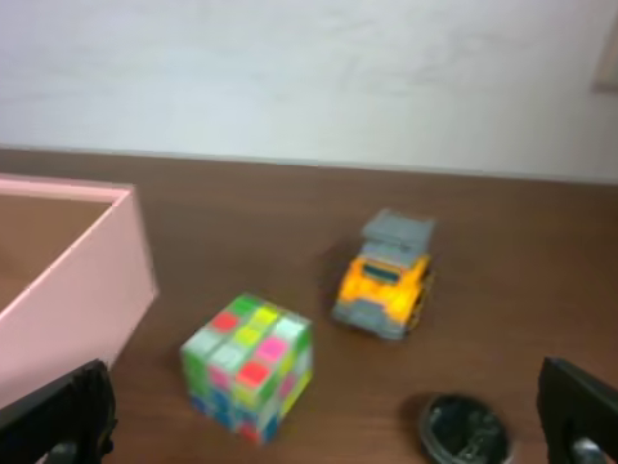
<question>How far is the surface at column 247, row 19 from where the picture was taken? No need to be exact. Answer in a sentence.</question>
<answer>Along the camera's viewing axis, the surface at column 247, row 19 is 53 centimetres out.</answer>
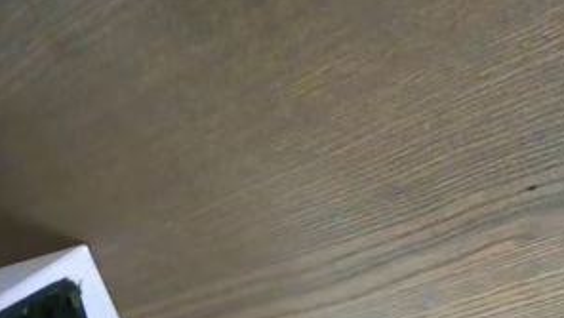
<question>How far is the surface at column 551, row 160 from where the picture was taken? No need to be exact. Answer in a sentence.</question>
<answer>Along the camera's viewing axis, the surface at column 551, row 160 is 24 centimetres out.</answer>
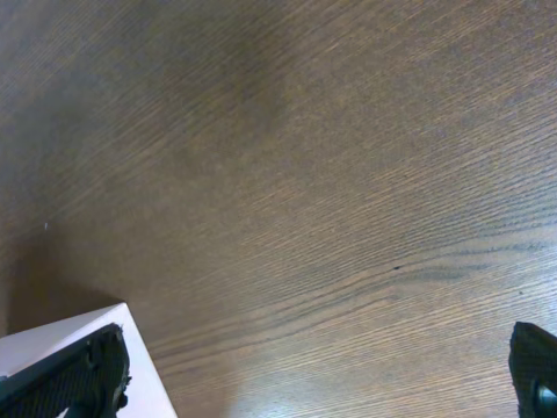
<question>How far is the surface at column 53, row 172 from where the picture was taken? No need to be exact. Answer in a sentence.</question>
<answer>Along the camera's viewing axis, the surface at column 53, row 172 is 35 centimetres out.</answer>
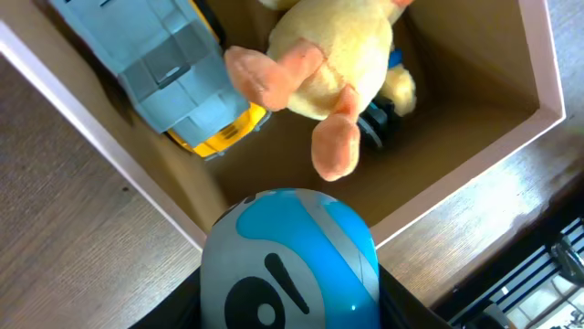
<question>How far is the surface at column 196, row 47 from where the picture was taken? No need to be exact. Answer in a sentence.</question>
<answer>Along the camera's viewing axis, the surface at column 196, row 47 is 13 centimetres out.</answer>
